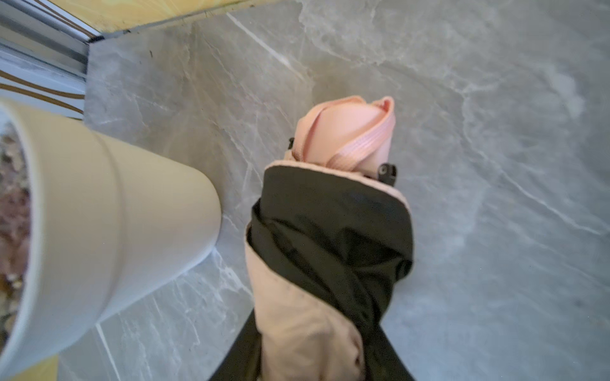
depth from camera for the spot at pixel 224,219
Use mm. A rough figure will do.
=> 142 millimeters or so.
From this vantage point, how far off is the spot at pixel 522,354? Use mm. A rough figure will do.
=> The camera is 92 millimeters from the spot at pixel 522,354.
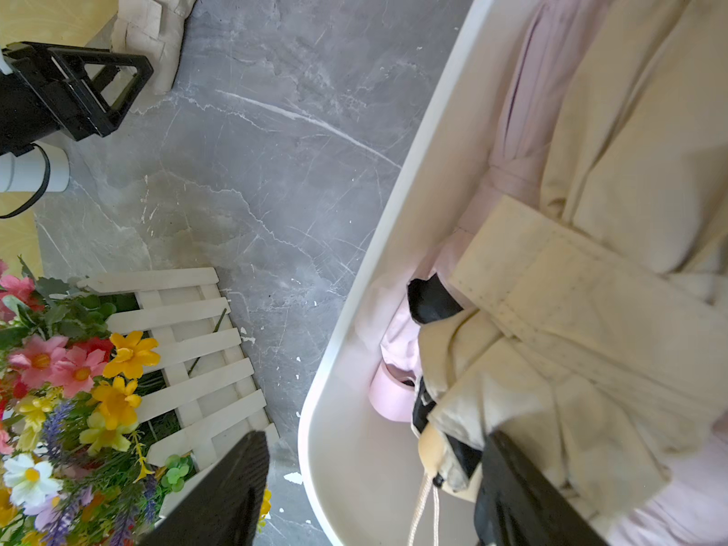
depth from camera for the spot at pixel 205,484
Use mm. A rough figure will do.
=> 74 millimeters or so.
From this vantage point, how far off is the spot at pixel 42,469? Use mm. A rough figure will do.
=> The camera is 188 millimeters from the spot at pixel 42,469.
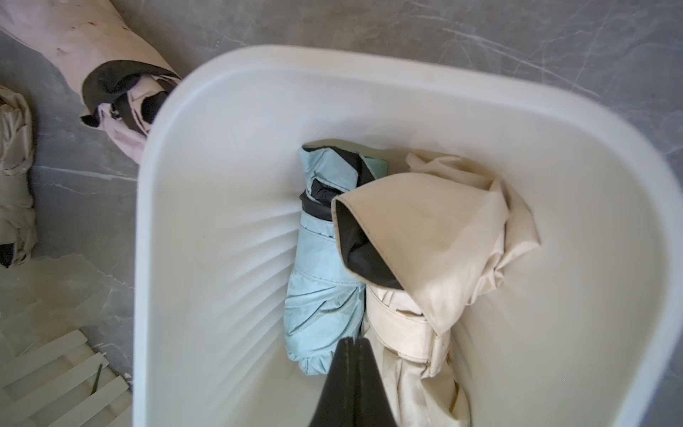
depth from camera for the spot at pixel 67,281
Use mm. A rough figure will do.
=> 292 millimeters or so.
From this vantage point, how far off is the spot at pixel 573,21? Use mm. A rough figure will do.
=> The camera is 166 millimeters from the spot at pixel 573,21.
